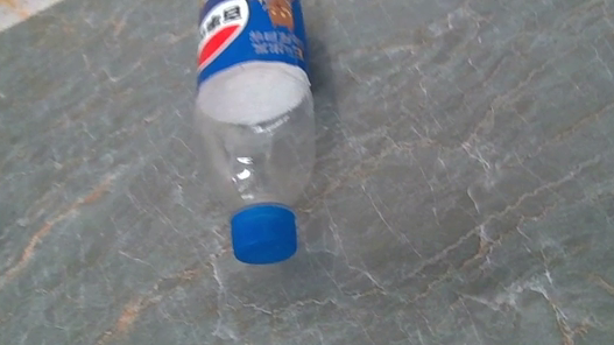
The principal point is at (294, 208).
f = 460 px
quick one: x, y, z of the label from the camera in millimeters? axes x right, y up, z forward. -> [-24, 104, 241]
